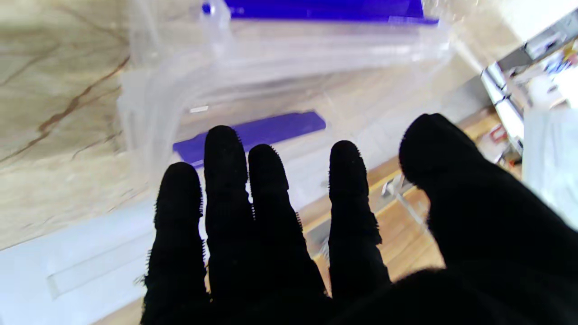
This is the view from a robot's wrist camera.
Question: Camera-wise, the spot at (87, 153) or the spot at (321, 223), which is closer?
Answer: the spot at (87, 153)

Question: Judge whether the spot at (392, 229) lies more than 22 centimetres away from the camera. Return a boolean.
Answer: true

Question: Find the distance between the spot at (19, 303) and the camera. In cm, please.
Answer: 28.1 centimetres

Question: Distance of the spot at (93, 192) from the lens? In cm, please.
Answer: 25.7 centimetres

Question: Estimate the camera's range to the spot at (109, 282). In cm, please.
Answer: 32.6 centimetres

Question: Measure the spot at (392, 229) to the spot at (106, 29), straight line. In cm, please.
Answer: 56.7 centimetres

